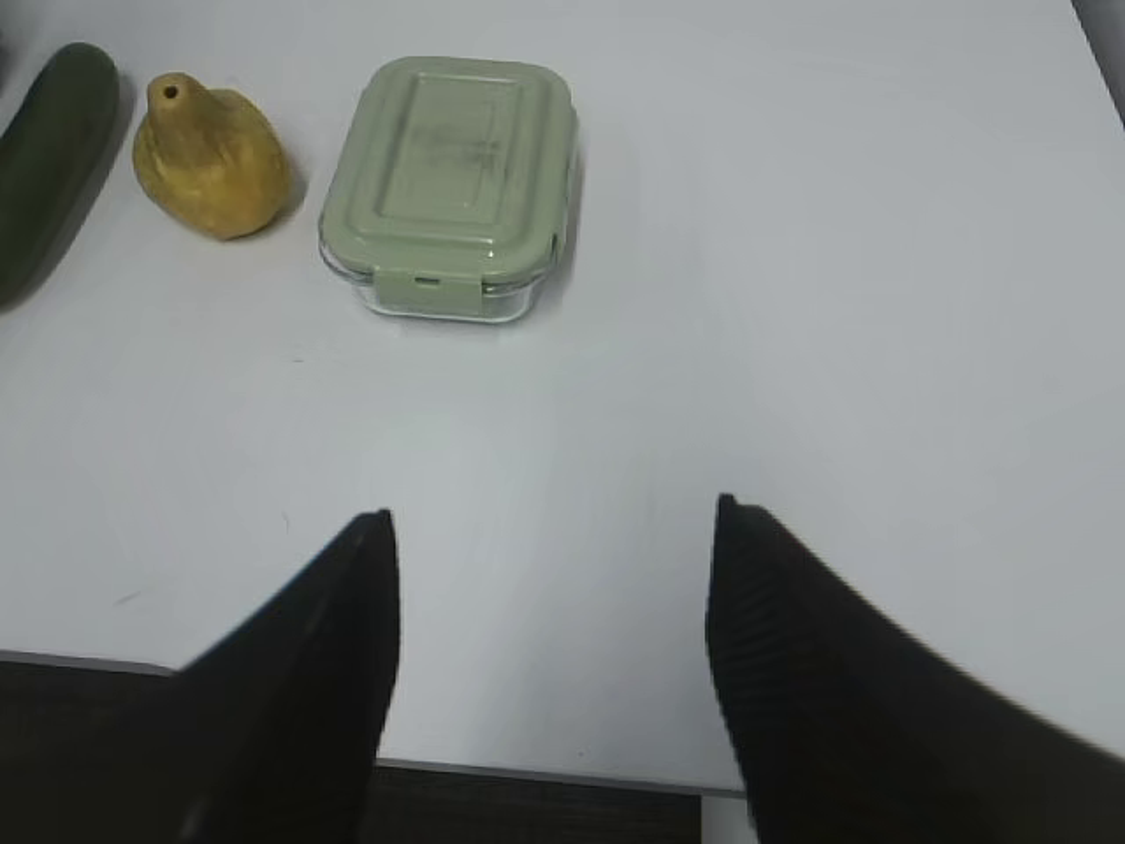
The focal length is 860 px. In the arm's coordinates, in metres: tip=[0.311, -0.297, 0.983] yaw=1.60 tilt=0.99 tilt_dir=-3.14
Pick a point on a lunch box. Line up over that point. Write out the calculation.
Lunch box: pixel (449, 185)
Spot straight below the gripper: (530, 791)
Error right in the image ~ -0.036 m
Error up in the image ~ 0.236 m
Image right, in the arm's axes = (cos(yaw), sin(yaw)) = (cos(1.60), sin(1.60)) = (-0.029, 1.000)
Image up, in the arm's axes = (-sin(yaw), cos(yaw)) = (-1.000, -0.029)
Move = error right * image right + error up * image up = -0.036 * (-0.029, 1.000) + 0.236 * (-1.000, -0.029) = (-0.235, -0.043) m
New position = tip + move = (0.311, -0.297) + (-0.235, -0.043) = (0.076, -0.340) m
Length of the move = sqrt((-0.235)**2 + (-0.043)**2) = 0.239 m
Lined up before moving (within 0.02 m)? 0.239 >= 0.02, so no
